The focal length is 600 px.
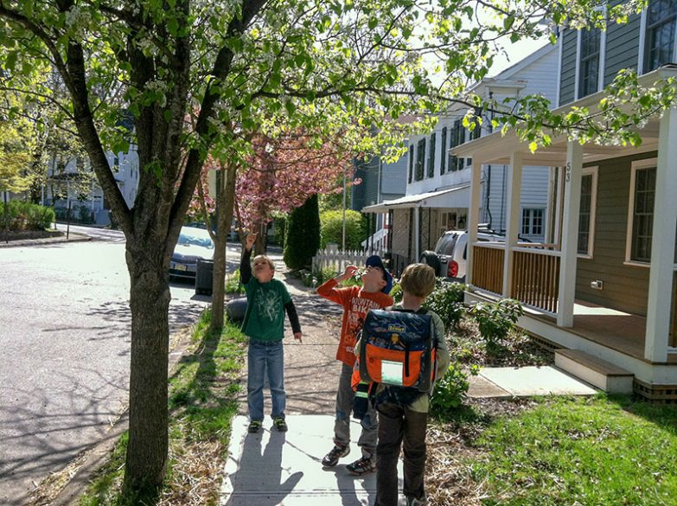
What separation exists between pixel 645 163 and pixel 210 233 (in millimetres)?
7080

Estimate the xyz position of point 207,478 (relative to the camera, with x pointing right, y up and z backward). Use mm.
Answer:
(-894, -1546, -4125)

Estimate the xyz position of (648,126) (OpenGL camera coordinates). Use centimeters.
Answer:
(391, 159, -760)

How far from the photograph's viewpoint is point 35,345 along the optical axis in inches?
329

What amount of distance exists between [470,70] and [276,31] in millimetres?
1459

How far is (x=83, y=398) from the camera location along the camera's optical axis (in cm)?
630

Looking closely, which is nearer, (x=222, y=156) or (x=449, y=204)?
(x=222, y=156)

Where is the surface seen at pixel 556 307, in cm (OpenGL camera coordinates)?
(325, -81, -898)

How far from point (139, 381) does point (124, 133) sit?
1847 mm

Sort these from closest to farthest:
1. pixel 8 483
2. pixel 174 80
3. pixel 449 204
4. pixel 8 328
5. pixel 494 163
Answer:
1. pixel 174 80
2. pixel 8 483
3. pixel 8 328
4. pixel 494 163
5. pixel 449 204

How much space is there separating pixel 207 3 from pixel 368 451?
10.6 feet

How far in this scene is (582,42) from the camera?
12570mm

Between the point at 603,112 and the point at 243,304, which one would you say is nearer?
the point at 603,112

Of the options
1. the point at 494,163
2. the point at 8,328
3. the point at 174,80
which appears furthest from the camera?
the point at 494,163

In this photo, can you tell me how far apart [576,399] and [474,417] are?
1384mm

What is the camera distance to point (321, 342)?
9289 millimetres

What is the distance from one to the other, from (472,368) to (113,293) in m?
10.5

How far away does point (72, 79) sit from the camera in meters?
3.60

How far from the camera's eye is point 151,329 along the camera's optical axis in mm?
3793

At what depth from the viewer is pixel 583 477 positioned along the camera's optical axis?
4121mm

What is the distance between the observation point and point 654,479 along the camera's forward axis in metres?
4.09

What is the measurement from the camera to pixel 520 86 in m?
20.0

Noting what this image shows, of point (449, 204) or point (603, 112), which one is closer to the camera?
point (603, 112)
